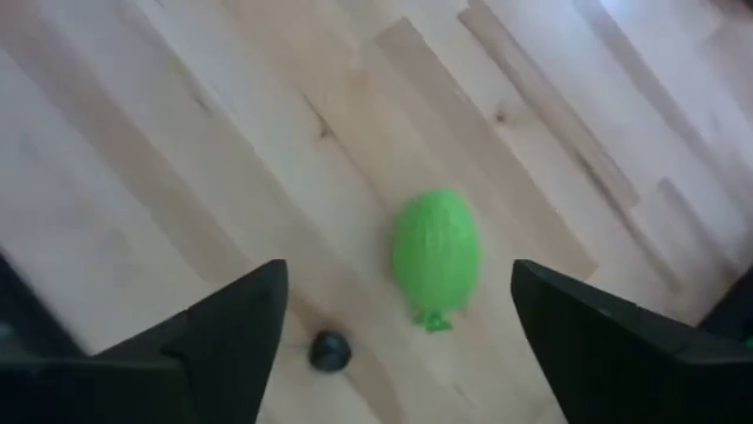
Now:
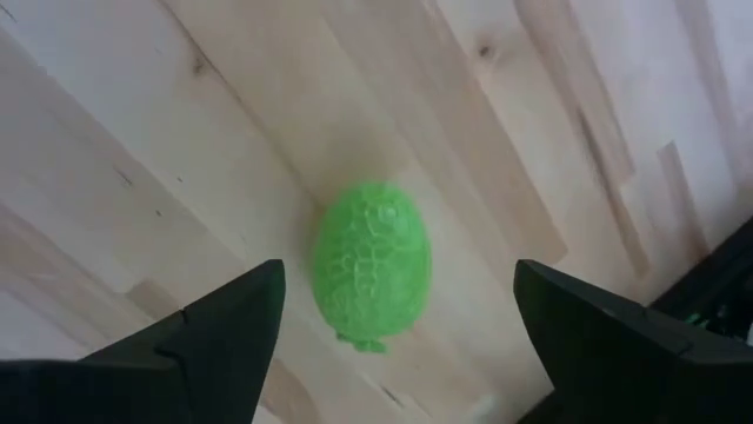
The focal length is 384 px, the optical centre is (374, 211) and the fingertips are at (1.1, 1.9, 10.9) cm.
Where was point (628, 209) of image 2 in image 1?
[643, 229]
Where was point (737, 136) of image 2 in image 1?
[725, 172]
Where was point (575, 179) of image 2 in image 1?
[589, 204]
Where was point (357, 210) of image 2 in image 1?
[422, 202]
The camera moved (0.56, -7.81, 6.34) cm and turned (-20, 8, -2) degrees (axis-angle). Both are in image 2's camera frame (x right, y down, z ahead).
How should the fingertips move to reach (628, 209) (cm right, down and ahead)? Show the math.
Same point in image 1: (643, 229)
Lens distortion: small
With the camera's turn undone = (643, 229) rotated by (20, -8, 2) degrees = (580, 104)
Parallax in y = 104 - 209 = -105 px
Pixels from centre = 104 - 211 = -107 px
Depth = (focal length * move down - pixels from centre * move ahead) / parallax = (384 * (-7.81) - (-107) * 6.34) / (-105) = (-2999.04 - (-678.38)) / (-105) = -2320.66 / (-105) = 22.1 cm
Right of the camera ~ 14.8 cm
Down from the camera ~ -0.1 cm
From the fingertips = (right, down, depth) - fingertips = (14.8, -0.1, 22.1) - (1.1, 1.9, 10.9) = (13.7, -2.0, 11.2) cm
Would closing now pinch that exact spot? no
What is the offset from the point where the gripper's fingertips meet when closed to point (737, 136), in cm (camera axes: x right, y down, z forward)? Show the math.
Same point in image 1: (725, 172)
Lens distortion: small
With the camera's turn undone = (725, 172) rotated by (20, -8, 2) degrees = (666, 50)
Parallax in y = 50 - 136 = -86 px
Pixels from centre = 50 - 211 = -161 px
Depth = (focal length * move down - pixels from centre * move ahead) / parallax = (384 * (-7.81) - (-161) * 6.34) / (-86) = (-2999.04 - (-1020.74)) / (-86) = -1978.3 / (-86) = 23.0 cm
Right of the camera ~ 22.0 cm
Down from the camera ~ -4.6 cm
From the fingertips = (right, down, depth) - fingertips = (22.0, -4.6, 23.0) - (1.1, 1.9, 10.9) = (20.9, -6.5, 12.1) cm
Would closing now pinch that exact spot? no
